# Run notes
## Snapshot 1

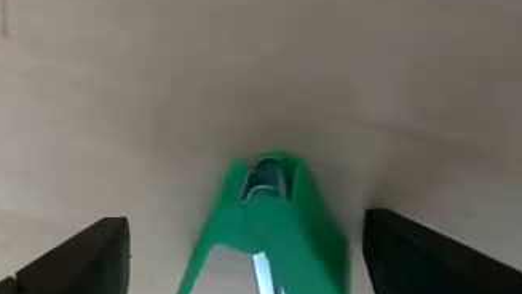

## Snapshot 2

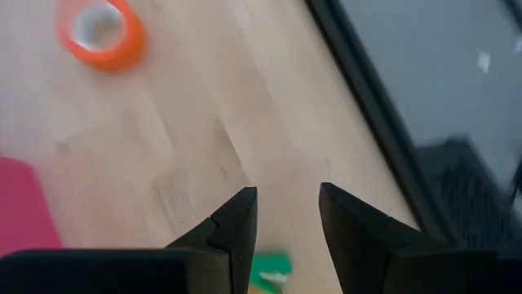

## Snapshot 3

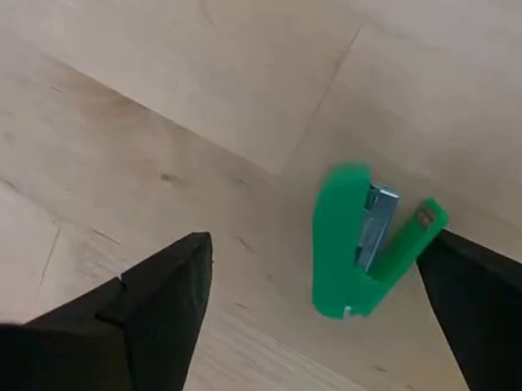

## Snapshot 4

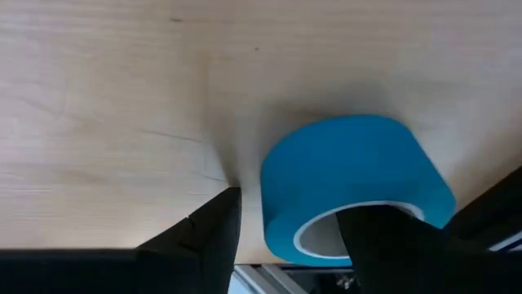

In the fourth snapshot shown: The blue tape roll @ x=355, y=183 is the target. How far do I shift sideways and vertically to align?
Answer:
1 centimetre right and 2 centimetres up.
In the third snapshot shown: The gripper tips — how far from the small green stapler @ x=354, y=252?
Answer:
Approximately 1 centimetre.
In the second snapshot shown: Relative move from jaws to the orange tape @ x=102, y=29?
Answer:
15 centimetres left, 7 centimetres up and 15 centimetres forward.
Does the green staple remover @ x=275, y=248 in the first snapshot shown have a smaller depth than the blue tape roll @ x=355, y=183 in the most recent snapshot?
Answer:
No.
